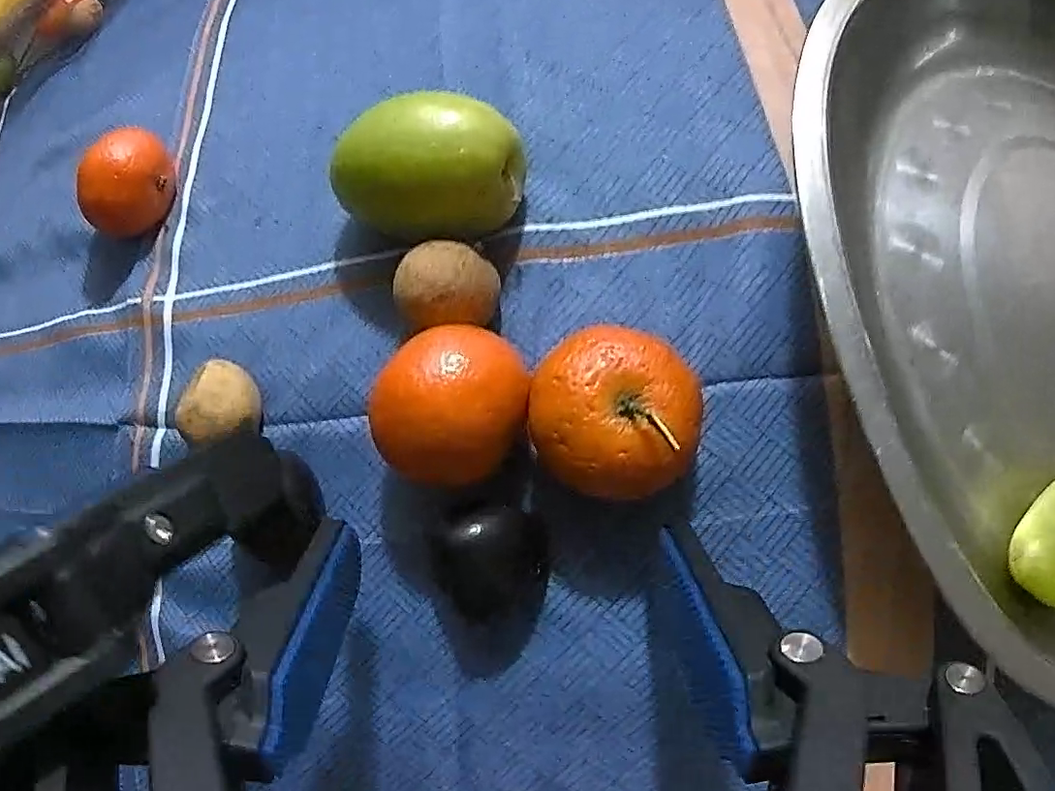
Question: Reading the picture downward from its upper edge, which comes last, the large green fruit at (430,162) or the orange at (451,398)? Format: JSON
Answer: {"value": "the orange"}

Question: In a coordinate system for this image where y increases upward, would the orange at (451,398) get a lower y value than the large green fruit at (430,162)? Format: JSON
Answer: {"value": "yes"}

